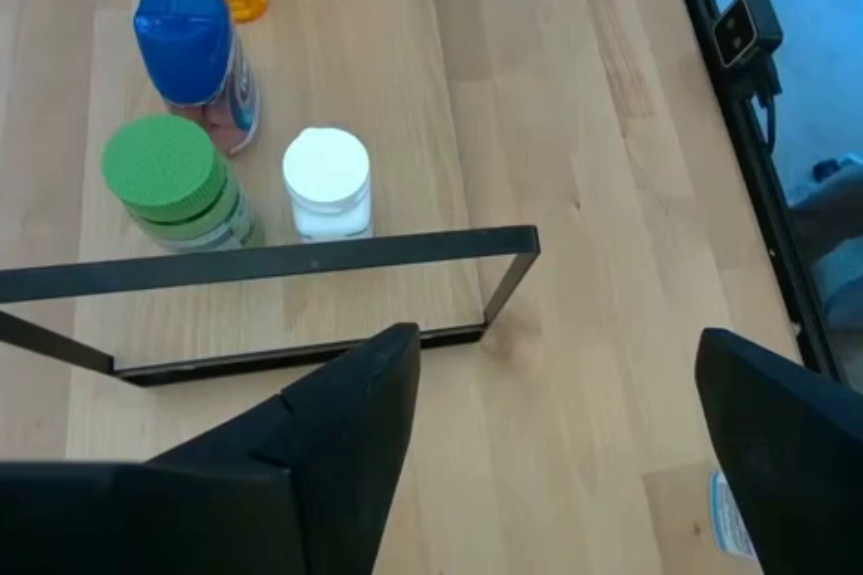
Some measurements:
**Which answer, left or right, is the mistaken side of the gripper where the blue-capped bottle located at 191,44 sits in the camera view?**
right

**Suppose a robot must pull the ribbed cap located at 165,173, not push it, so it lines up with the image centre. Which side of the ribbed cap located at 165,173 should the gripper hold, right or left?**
right

